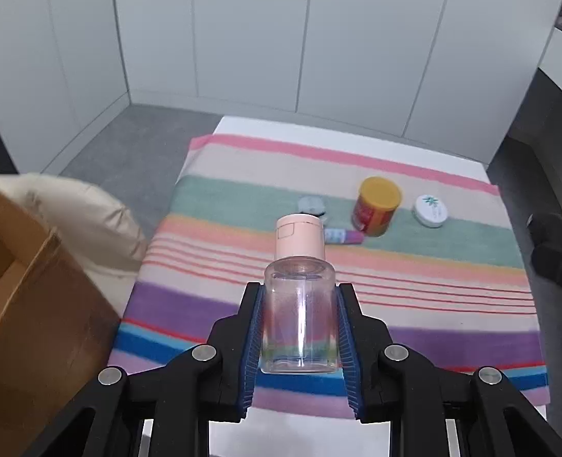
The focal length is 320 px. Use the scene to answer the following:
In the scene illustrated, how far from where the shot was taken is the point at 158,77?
1.301m

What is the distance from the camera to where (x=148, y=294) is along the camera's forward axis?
34.6cm

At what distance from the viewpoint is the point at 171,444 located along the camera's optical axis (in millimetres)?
48

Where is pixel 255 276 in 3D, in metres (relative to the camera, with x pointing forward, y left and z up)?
(0.375, 0.031, -0.057)

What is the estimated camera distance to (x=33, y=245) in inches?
10.32

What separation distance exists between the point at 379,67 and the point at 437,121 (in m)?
0.335

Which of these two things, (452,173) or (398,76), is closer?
(452,173)

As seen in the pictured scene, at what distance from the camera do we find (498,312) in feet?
1.149

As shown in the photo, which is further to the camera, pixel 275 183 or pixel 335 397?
pixel 275 183

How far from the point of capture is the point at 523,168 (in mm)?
1342

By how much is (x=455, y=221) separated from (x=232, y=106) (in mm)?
1161

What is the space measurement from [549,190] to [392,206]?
1.598m

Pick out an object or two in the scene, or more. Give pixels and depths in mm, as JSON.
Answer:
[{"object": "bottle", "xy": [299, 313], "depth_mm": 111}]

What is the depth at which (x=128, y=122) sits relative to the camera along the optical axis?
1.351m

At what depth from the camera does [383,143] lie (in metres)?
0.564

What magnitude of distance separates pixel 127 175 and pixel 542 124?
2283 millimetres

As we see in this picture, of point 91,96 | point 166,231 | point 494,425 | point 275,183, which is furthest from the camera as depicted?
point 91,96

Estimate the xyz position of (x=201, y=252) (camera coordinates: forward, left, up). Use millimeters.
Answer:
(391, 101, -30)
